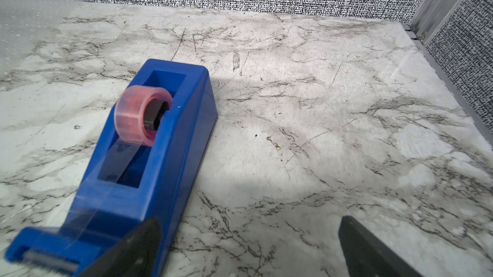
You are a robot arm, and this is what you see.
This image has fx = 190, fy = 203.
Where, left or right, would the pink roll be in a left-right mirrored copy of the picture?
Right.

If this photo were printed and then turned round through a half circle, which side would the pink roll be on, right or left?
Right.

